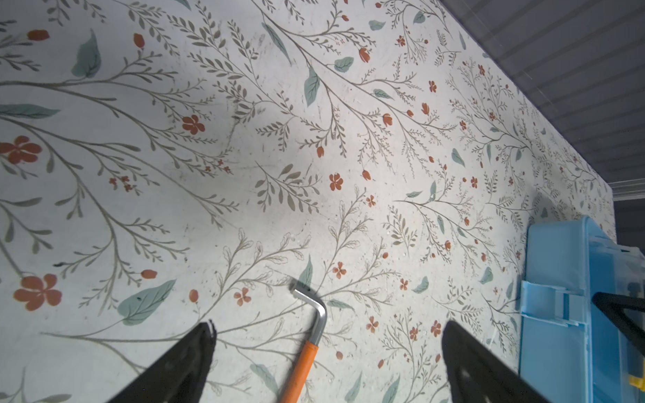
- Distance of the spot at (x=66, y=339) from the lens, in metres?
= 0.136
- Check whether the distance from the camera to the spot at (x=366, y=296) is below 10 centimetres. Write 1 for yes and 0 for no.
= 0
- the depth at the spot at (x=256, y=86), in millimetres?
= 207
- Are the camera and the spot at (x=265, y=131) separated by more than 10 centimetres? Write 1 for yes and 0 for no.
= 1
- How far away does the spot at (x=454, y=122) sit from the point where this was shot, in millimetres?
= 337
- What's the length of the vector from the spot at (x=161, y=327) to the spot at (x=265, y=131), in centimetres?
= 15.5
